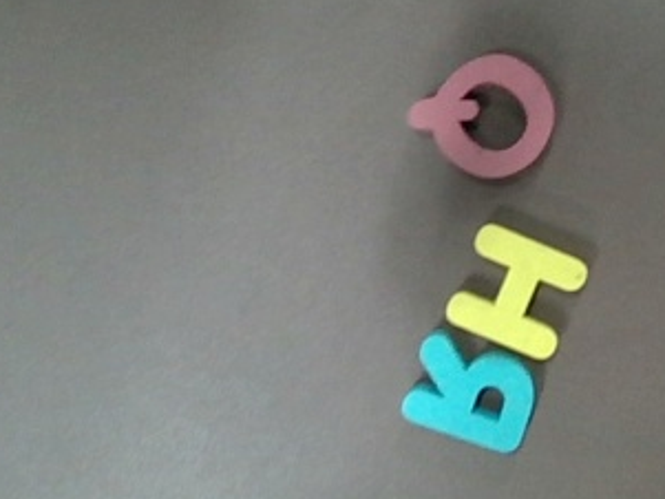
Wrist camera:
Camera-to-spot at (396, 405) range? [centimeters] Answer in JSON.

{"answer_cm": 24.4}

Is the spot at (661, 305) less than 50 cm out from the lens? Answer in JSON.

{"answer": true}

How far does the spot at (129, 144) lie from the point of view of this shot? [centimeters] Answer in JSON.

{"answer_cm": 25.3}

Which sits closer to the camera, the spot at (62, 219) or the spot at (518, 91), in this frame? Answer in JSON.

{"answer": "spot at (518, 91)"}

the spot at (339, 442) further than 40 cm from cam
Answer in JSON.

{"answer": false}

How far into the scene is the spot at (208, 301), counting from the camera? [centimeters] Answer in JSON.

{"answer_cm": 25.3}

